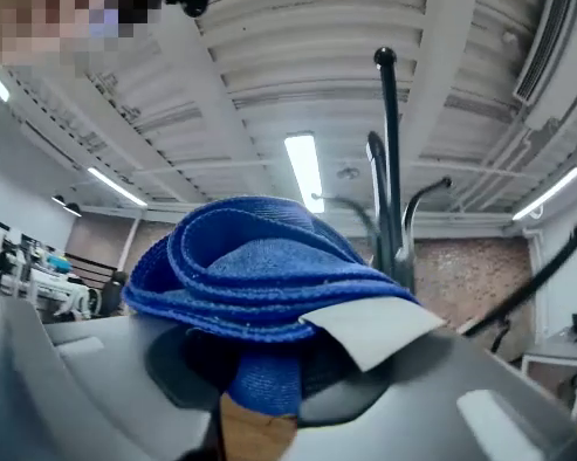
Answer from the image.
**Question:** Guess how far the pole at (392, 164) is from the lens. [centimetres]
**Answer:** 16.4 centimetres.

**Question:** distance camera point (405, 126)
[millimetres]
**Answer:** 1176 millimetres.

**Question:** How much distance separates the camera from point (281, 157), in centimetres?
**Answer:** 190.6 centimetres.

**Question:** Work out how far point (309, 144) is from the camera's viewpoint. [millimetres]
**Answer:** 990 millimetres.

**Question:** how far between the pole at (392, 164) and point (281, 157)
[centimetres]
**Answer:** 191.5 centimetres.

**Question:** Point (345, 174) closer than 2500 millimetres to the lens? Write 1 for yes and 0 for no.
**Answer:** 1

